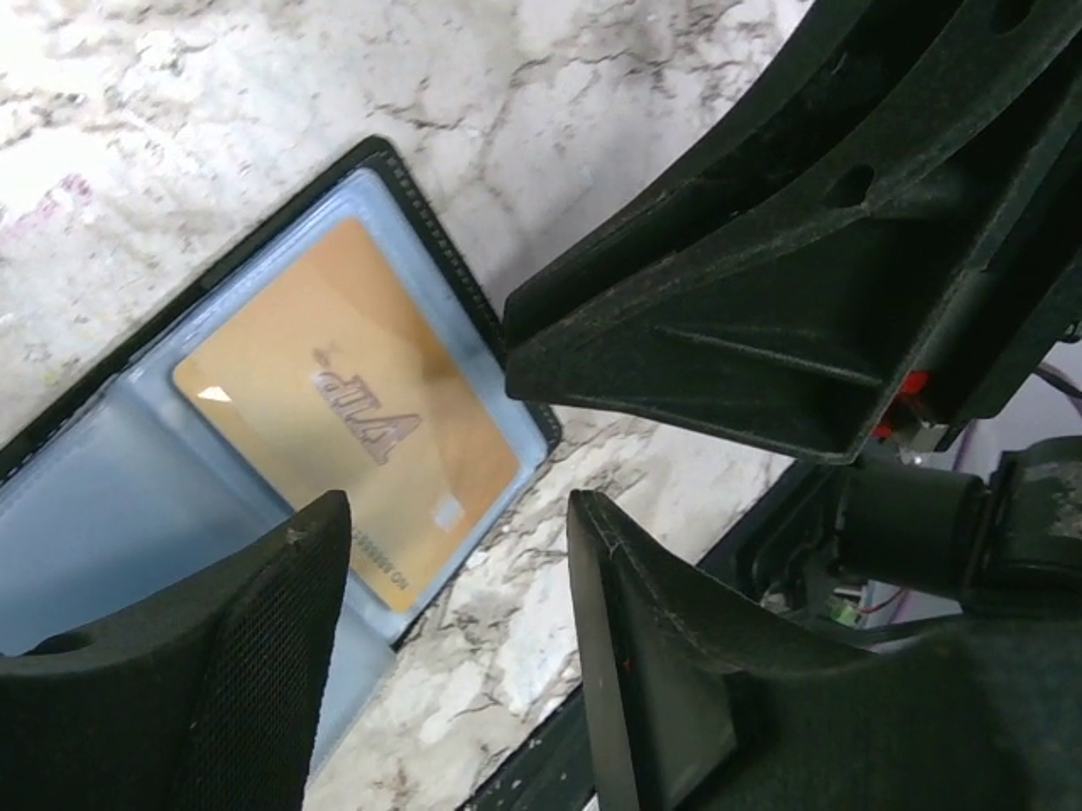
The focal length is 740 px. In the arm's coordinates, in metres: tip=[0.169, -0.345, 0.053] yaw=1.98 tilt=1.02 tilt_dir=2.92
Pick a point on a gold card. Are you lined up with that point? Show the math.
Gold card: pixel (325, 381)
Where the gripper would land, going straight down: (361, 480)
Gap right in the image ~ -0.009 m
Gap up in the image ~ 0.024 m
Image right, in the arm's axes = (cos(yaw), sin(yaw)) = (cos(1.98), sin(1.98)) = (-0.398, 0.917)
Image up, in the arm's axes = (-sin(yaw), cos(yaw)) = (-0.917, -0.398)
Move = gap right * image right + gap up * image up = -0.009 * (-0.398, 0.917) + 0.024 * (-0.917, -0.398) = (-0.018, -0.018) m
New position = tip + move = (0.169, -0.345) + (-0.018, -0.018) = (0.151, -0.363) m
Length of the move = sqrt((-0.018)**2 + (-0.018)**2) = 0.025 m
Lined up (within 0.02 m)? 0.025 >= 0.02, so no
